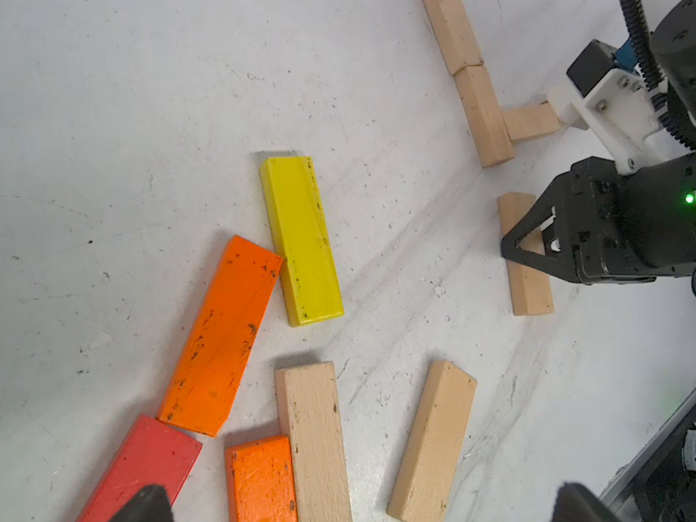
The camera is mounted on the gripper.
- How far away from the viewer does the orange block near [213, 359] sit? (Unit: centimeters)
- 21.7 cm from the camera.
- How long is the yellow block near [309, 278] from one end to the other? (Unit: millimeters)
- It's about 88 mm long.
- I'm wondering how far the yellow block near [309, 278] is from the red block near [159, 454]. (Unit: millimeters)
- About 105 mm, straight-line.
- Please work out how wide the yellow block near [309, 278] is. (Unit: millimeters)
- 31 mm or so.
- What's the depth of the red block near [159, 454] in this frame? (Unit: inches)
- The red block near [159, 454] sits about 7.7 in away.
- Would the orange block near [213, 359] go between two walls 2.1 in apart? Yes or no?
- Yes.
